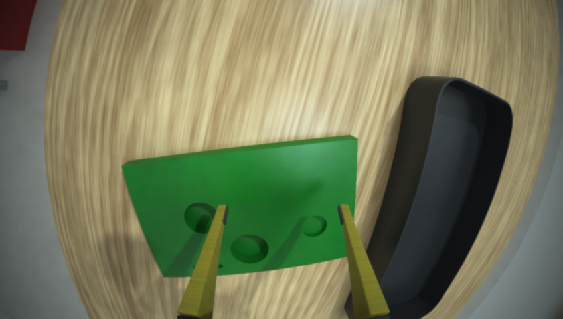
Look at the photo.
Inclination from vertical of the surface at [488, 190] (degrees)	0
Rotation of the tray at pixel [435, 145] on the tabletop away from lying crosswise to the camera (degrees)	84
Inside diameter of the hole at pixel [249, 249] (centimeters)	3
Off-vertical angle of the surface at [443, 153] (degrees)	90
